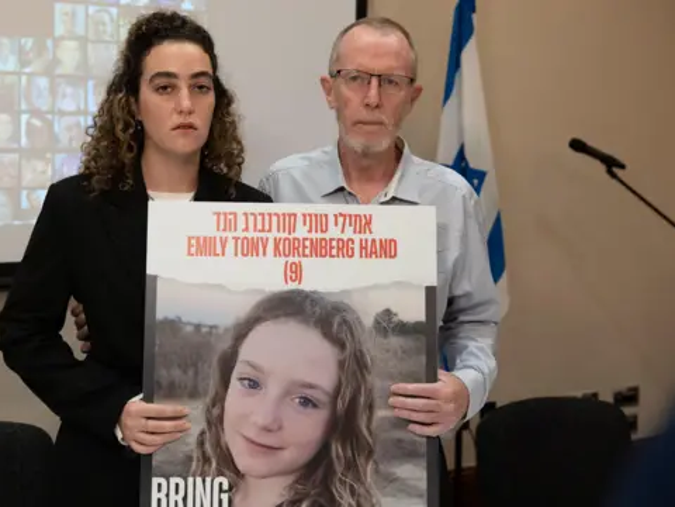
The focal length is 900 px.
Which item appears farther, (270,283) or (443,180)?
(443,180)

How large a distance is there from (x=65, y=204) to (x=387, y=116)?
680 millimetres

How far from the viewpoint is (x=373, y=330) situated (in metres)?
1.53

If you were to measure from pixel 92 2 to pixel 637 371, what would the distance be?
2.89m

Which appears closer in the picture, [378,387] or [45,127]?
[378,387]

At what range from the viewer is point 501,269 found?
3.41 metres

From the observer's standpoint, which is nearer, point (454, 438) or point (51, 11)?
point (51, 11)

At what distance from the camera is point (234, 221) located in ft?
4.96

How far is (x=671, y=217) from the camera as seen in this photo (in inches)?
166

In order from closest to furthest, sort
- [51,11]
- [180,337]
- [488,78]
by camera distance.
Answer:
[180,337] → [51,11] → [488,78]

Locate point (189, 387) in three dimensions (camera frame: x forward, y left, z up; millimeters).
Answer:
(1479, 245, -222)

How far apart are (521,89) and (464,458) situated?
1540 mm

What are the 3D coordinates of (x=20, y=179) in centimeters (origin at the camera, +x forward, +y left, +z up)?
(268, 95, 22)

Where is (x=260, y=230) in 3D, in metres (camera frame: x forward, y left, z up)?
(1.52, 0.13, 0.04)

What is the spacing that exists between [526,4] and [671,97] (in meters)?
0.91

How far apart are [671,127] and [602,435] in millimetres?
2301

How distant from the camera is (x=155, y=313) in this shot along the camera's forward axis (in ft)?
4.83

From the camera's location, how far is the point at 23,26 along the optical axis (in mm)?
2640

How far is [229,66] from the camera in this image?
2966 mm

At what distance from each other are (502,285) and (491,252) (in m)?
0.13

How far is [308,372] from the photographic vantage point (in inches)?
59.1

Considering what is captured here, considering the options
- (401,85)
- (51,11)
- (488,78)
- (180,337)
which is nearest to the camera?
(180,337)

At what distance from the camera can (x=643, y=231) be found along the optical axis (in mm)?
4132
